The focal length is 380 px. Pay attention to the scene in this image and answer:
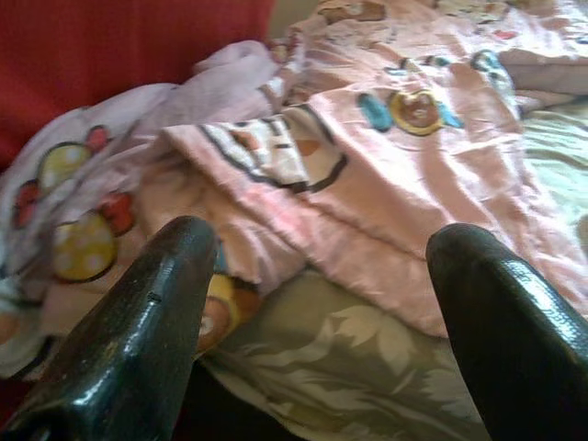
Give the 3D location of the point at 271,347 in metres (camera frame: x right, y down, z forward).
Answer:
(-0.020, 0.121, 0.346)

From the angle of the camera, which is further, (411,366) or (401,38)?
(401,38)

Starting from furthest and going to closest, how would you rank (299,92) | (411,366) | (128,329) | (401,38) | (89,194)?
(401,38) > (299,92) > (89,194) > (411,366) > (128,329)

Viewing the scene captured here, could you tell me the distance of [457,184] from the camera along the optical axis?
1.231ft

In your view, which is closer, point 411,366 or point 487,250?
point 487,250

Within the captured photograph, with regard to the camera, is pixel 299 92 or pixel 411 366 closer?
pixel 411 366

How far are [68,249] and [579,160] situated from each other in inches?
23.64

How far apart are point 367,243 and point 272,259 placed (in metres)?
0.088

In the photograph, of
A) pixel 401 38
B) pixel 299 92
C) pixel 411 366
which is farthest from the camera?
pixel 401 38

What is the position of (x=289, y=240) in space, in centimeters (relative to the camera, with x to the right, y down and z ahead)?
(-0.3, 1.8, 31.9)

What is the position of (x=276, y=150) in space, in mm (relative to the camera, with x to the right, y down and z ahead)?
(-17, -67, 362)

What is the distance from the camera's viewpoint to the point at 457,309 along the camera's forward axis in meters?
0.085

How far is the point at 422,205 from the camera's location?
1.082 ft

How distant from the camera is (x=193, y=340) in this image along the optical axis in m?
0.086

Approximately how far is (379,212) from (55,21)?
1.131 feet

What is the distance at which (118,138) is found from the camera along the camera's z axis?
400 millimetres

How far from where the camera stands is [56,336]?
12.87 inches

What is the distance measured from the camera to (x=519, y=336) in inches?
2.48

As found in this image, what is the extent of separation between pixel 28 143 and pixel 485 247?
0.418 m

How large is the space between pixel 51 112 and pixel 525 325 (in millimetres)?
452

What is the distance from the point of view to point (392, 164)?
1.242ft

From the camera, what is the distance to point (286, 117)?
0.417m

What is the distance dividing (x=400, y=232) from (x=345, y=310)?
8.3cm
